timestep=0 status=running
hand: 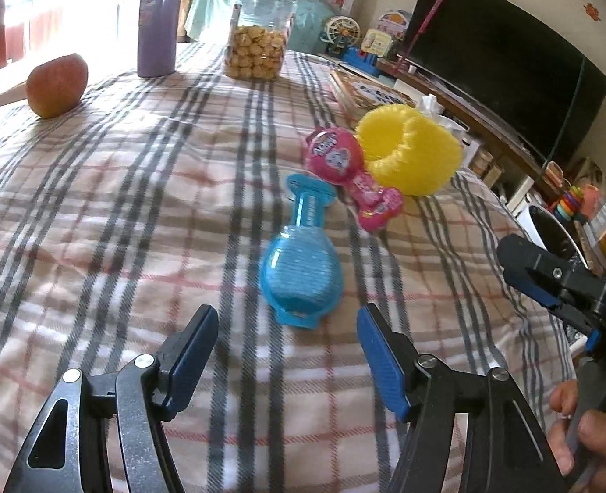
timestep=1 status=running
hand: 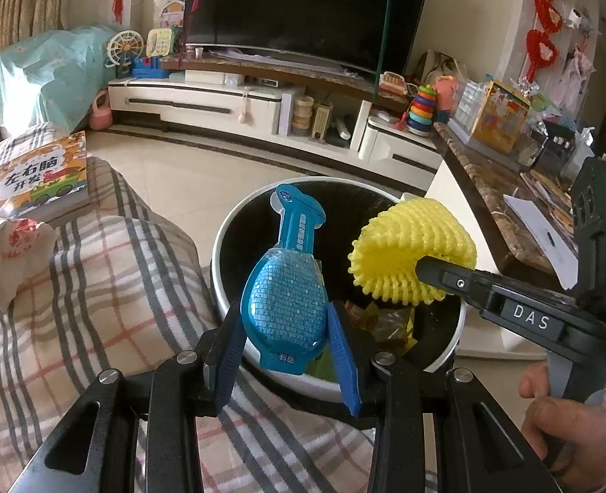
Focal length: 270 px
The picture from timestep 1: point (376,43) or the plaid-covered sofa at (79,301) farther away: point (376,43)
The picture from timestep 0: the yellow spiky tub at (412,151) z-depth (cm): 17
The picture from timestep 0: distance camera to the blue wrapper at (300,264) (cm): 14
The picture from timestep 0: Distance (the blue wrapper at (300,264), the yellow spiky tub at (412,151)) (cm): 11
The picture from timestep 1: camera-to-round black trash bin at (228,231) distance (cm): 20
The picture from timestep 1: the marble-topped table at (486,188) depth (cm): 51
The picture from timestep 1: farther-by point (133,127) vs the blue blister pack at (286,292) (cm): 120
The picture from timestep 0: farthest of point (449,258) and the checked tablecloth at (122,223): point (449,258)
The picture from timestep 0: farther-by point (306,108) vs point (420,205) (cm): 8
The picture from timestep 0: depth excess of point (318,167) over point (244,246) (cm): 5
